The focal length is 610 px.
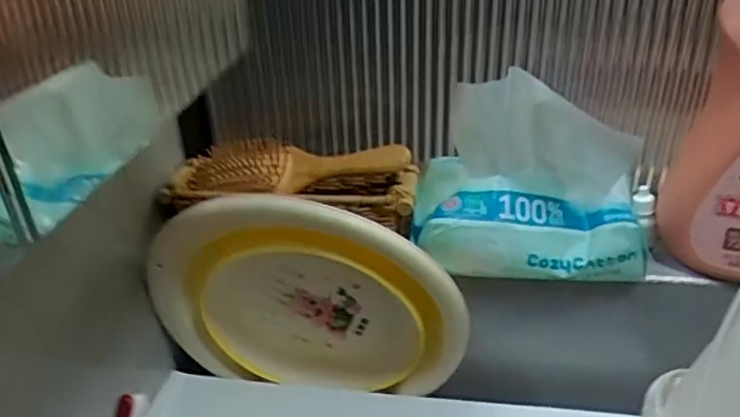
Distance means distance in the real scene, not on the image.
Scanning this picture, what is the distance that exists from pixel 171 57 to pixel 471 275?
0.39m

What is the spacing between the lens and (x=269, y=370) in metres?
0.63

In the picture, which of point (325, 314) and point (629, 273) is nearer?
point (629, 273)

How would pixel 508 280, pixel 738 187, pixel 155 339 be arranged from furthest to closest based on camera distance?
pixel 155 339 > pixel 508 280 > pixel 738 187

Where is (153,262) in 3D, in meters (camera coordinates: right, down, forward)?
(-0.196, 0.049, 0.554)

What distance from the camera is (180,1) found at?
0.56m

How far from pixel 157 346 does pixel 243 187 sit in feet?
0.62

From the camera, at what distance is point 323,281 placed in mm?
561

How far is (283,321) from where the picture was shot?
60.0 cm

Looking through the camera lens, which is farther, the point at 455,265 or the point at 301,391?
the point at 301,391

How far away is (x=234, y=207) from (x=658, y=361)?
1.356ft

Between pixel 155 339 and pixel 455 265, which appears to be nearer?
pixel 455 265

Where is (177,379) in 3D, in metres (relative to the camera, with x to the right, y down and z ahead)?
(-0.202, 0.179, 0.641)

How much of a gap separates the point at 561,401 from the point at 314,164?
327mm

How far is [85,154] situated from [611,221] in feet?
1.62

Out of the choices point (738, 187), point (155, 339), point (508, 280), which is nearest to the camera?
point (738, 187)

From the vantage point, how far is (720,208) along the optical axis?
490 mm

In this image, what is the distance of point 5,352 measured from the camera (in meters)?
0.60

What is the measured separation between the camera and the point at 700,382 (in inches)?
8.79

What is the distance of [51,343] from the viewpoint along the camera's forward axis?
601mm

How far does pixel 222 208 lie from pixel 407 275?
0.16 metres

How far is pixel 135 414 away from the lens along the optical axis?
41.2 cm

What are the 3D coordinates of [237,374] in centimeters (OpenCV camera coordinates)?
(-13.6, 17.0, 62.9)
